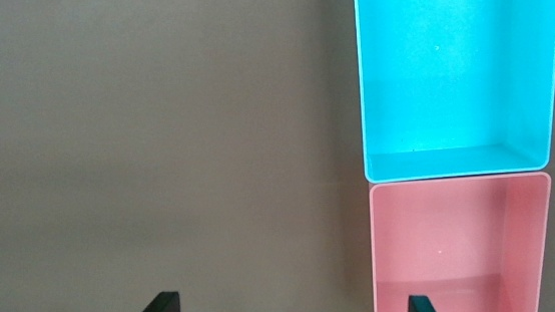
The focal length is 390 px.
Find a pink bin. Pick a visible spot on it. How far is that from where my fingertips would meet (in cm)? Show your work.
Where the fingertips would meet: at (297, 303), depth ≈ 16.4 cm
Pink bin: at (459, 241), depth ≈ 64.8 cm
Forward = object depth - fingertip depth = 64.8 - 16.4 = 48.4 cm
Right of the fingertips ≈ 23.9 cm
Down from the fingertips ≈ 7.3 cm
Distance = sqrt(forward^2 + right^2 + down^2) = sqrt(48.4^2 + 23.9^2 + 7.3^2) = 54.5 cm
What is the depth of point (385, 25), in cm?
55.4
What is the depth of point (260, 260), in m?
0.66
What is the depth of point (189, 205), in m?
0.63
